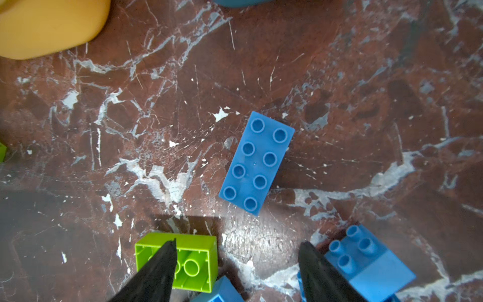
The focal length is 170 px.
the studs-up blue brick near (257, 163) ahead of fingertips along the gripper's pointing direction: 4.2 centimetres
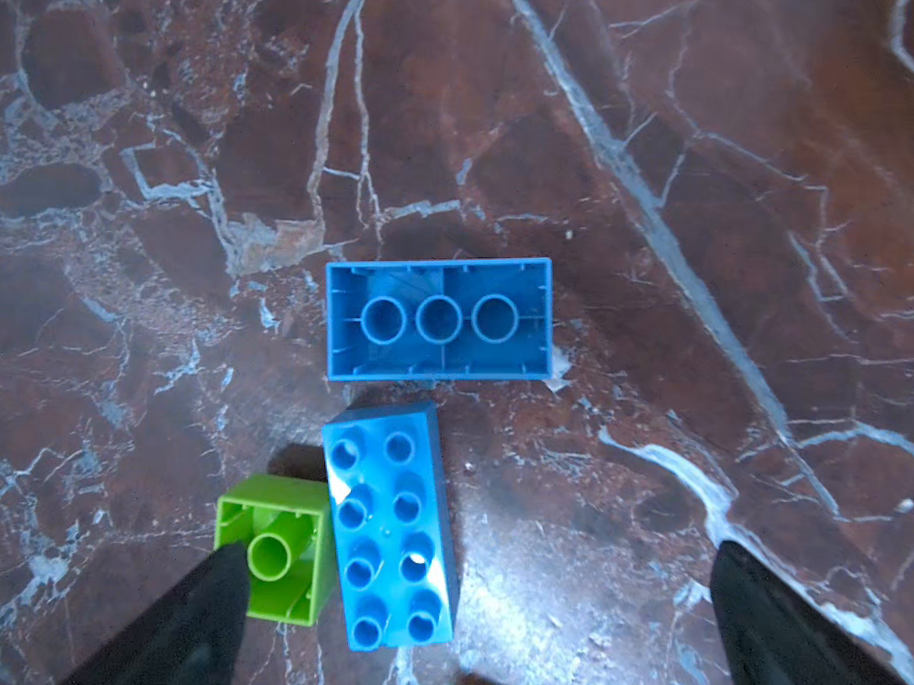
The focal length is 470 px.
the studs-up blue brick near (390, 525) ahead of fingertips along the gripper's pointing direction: 3.6 centimetres
